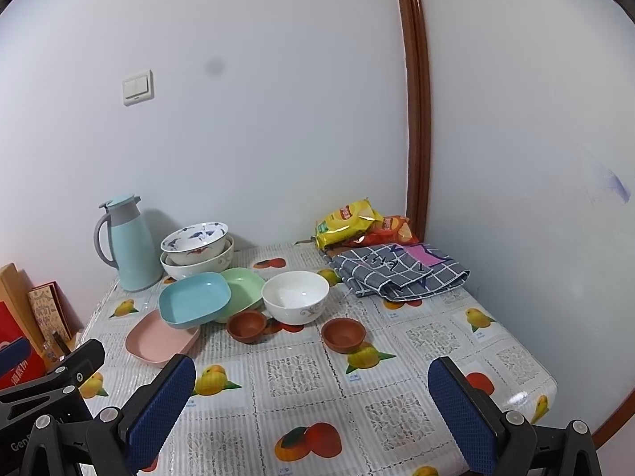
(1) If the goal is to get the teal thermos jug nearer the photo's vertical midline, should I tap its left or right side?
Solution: left
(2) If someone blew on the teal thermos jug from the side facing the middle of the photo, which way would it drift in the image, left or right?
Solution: left
